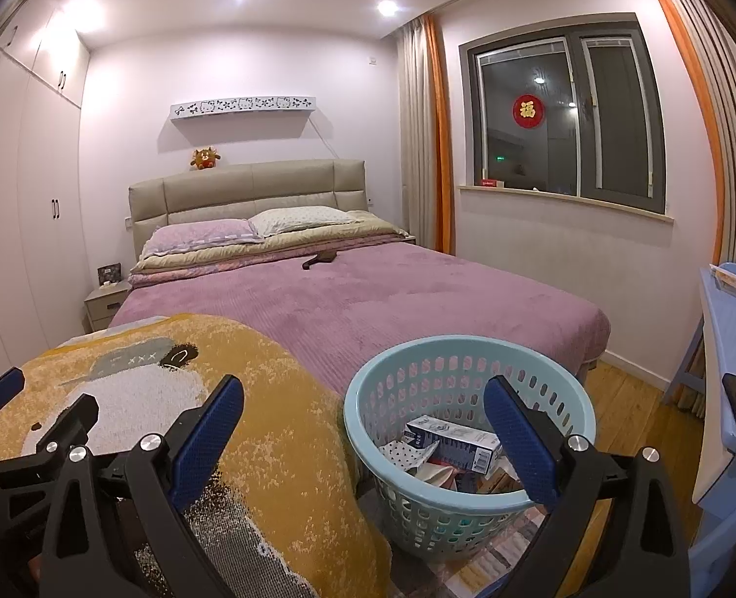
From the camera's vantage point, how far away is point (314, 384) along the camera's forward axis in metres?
0.302

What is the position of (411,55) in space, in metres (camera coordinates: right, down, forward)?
(0.401, -2.244, 2.095)

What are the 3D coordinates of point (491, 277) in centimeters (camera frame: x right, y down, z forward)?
(54.9, -9.3, 126.0)

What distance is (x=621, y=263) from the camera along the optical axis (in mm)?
1258

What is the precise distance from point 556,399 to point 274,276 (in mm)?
1267

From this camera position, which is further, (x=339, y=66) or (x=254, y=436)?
(x=339, y=66)

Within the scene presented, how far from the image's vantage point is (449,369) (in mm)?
416

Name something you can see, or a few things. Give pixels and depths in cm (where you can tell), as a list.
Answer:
- purple cover [368,297]: 106.0 cm
- blue desk [730,366]
- light blue perforated basket [470,367]: 41.1 cm
- window [568,111]

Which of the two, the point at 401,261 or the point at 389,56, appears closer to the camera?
the point at 401,261

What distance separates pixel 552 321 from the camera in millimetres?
839

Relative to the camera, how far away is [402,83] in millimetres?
2354

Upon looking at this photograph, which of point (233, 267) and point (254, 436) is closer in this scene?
point (254, 436)

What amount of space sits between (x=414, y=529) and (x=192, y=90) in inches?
108.96

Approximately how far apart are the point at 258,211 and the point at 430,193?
4.546ft

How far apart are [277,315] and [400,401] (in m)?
0.642

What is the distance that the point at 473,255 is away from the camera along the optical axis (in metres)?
2.305

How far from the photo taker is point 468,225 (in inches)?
89.88

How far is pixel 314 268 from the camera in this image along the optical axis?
4.821 feet
